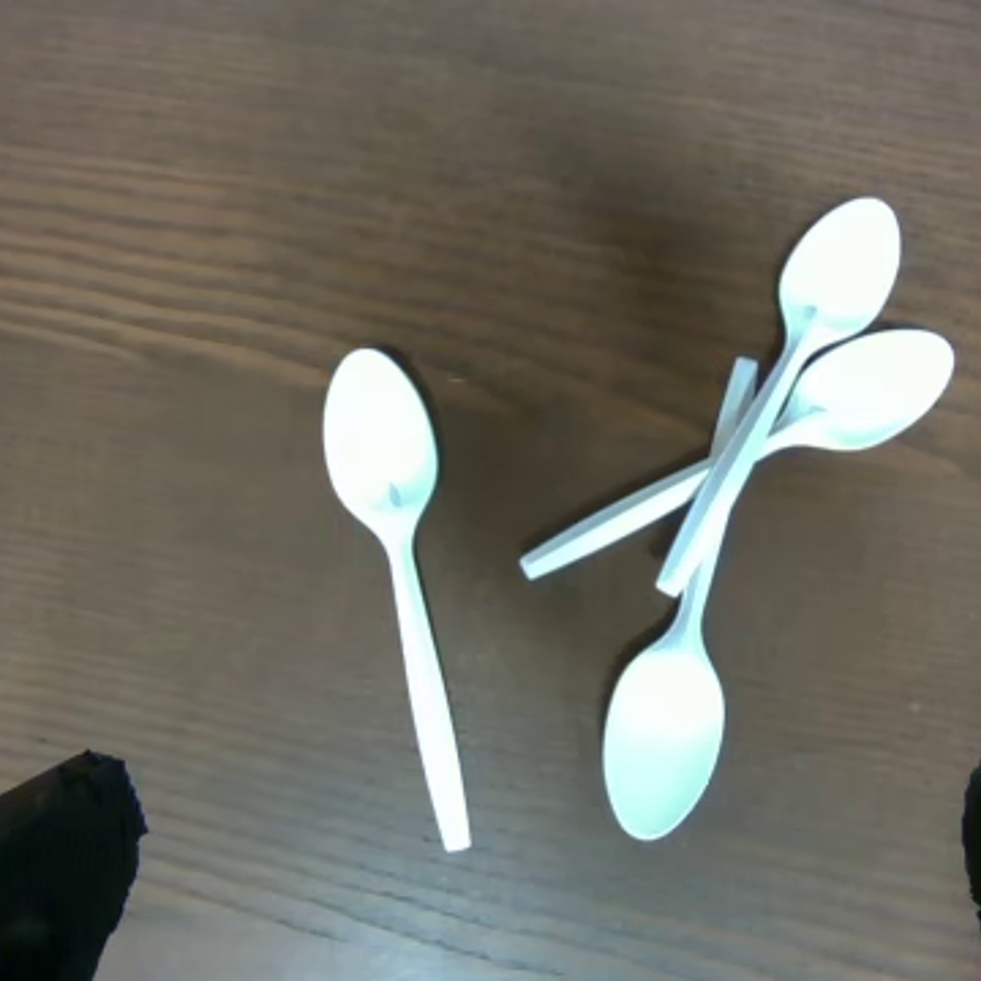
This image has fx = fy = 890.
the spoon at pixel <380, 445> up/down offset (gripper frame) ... down by 4.7 centimetres
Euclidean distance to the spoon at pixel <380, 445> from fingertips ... 22.0 centimetres
